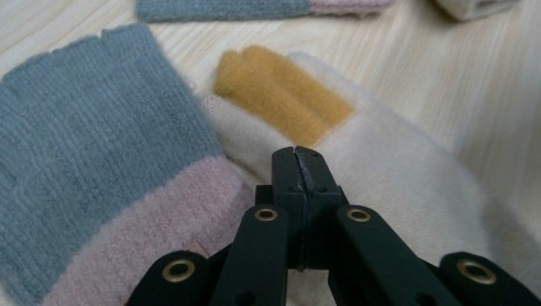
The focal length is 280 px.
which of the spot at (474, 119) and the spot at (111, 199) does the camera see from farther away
the spot at (474, 119)
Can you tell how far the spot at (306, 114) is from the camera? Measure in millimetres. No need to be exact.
124 mm
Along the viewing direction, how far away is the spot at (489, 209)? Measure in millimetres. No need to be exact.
130 mm
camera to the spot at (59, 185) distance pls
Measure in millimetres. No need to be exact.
96 mm
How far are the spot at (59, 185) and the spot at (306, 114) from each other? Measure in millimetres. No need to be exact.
99 mm
